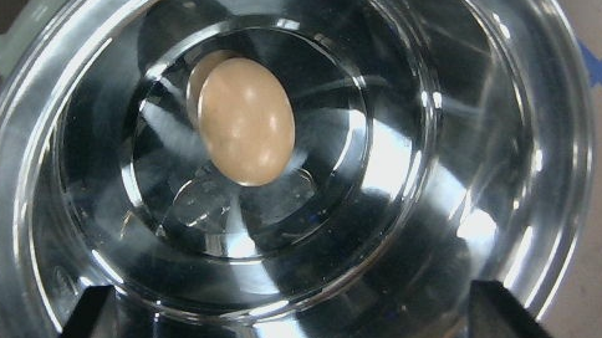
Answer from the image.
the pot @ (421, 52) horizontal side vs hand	right
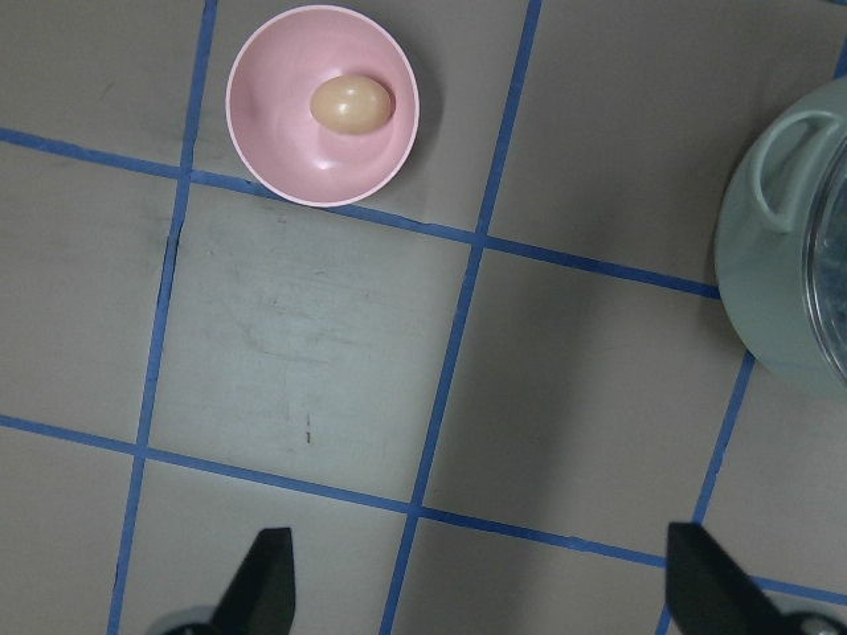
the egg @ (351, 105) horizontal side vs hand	left
